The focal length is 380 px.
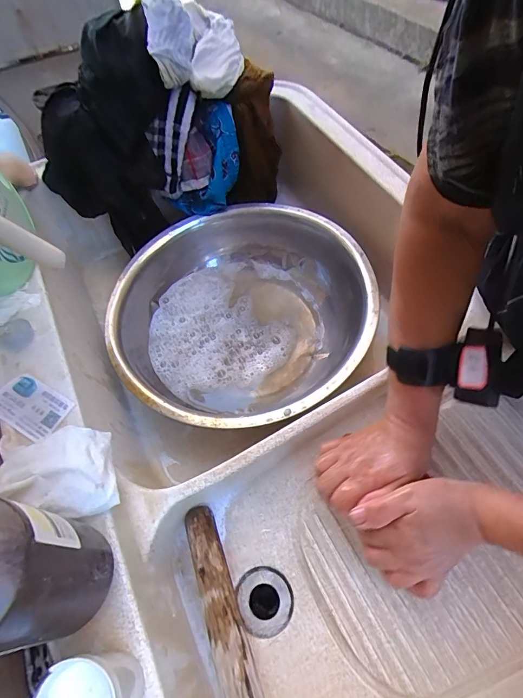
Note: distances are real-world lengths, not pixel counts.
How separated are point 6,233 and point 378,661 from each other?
1.724 feet

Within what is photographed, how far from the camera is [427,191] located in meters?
0.30

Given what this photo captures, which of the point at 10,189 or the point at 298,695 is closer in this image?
the point at 298,695

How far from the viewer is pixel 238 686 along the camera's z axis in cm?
31.2

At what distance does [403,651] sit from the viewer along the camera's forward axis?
14.67 inches

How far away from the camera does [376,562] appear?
1.207ft

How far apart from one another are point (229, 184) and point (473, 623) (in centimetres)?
69.3

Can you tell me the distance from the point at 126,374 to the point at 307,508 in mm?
294

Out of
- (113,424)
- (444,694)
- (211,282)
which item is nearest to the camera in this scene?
(444,694)

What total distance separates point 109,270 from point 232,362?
1.134ft

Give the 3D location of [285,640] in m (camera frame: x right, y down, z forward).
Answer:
(0.025, 0.304, 0.401)

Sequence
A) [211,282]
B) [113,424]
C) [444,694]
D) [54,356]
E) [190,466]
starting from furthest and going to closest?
[211,282] > [190,466] > [113,424] > [54,356] > [444,694]

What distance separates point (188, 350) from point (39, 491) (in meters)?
0.34

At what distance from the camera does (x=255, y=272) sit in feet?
2.44

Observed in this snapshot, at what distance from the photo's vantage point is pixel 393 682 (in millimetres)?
368

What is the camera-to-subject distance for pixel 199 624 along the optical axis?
16.01 inches

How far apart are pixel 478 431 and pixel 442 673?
0.762 feet

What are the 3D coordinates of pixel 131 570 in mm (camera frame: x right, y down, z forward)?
(-120, 204, 352)

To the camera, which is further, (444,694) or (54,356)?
(54,356)

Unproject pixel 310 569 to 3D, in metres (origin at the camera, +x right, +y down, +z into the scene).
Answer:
(0.055, 0.245, 0.427)

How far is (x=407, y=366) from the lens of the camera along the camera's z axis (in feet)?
1.22

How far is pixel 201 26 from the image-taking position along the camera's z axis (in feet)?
2.00
